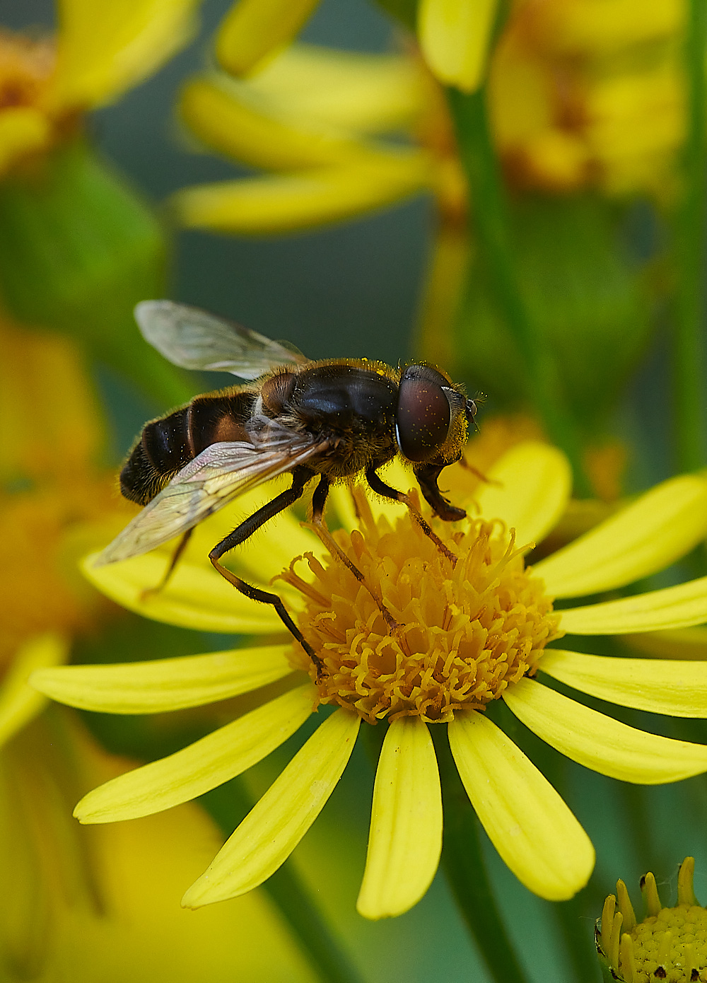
Operator: Give the depth of the hoverfly @ column 278, row 436 relative to the camera. I need it in m. Digits only.
Robot: 0.064
Operator: Depth to the yellow petal @ column 165, row 680, please. I need it in m. Digits only.
Robot: 0.061
